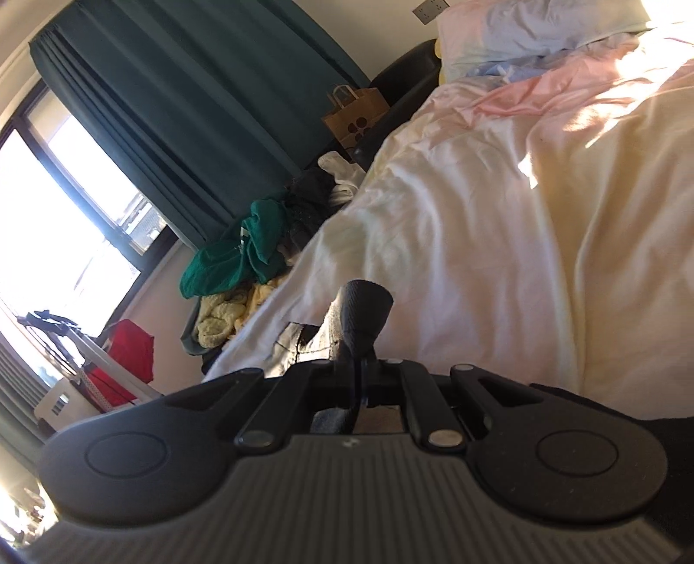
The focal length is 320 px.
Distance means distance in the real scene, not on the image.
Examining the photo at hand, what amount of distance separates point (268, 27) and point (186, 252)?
127.6 cm

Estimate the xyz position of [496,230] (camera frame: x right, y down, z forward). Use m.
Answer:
(0.123, -0.033, 0.258)

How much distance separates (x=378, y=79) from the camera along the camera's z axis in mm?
1424

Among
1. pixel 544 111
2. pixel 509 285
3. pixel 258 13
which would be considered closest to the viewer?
pixel 509 285

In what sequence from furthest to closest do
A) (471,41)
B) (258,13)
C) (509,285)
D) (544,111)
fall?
1. (258,13)
2. (471,41)
3. (544,111)
4. (509,285)

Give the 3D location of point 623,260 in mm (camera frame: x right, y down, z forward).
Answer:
(171, -5, 151)

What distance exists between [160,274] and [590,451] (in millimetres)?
1670

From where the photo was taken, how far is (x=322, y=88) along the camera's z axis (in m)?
1.542

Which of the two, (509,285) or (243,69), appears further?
(243,69)

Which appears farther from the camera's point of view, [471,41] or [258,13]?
[258,13]

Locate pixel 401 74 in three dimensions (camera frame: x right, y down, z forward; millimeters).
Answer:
(220, -888, 1279)

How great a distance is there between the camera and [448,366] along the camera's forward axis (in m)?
0.204

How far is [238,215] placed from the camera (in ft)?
4.649

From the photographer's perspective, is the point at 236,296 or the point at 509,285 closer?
the point at 509,285

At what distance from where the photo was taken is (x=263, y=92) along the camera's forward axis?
4.619ft

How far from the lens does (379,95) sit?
126.8 centimetres

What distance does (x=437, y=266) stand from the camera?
0.279 metres

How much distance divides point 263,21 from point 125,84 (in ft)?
2.647

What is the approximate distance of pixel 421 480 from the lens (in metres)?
0.045

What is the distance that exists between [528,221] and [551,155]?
92 millimetres

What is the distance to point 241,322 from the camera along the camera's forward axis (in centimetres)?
112.3

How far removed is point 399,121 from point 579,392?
94.0cm

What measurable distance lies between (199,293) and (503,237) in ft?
4.113
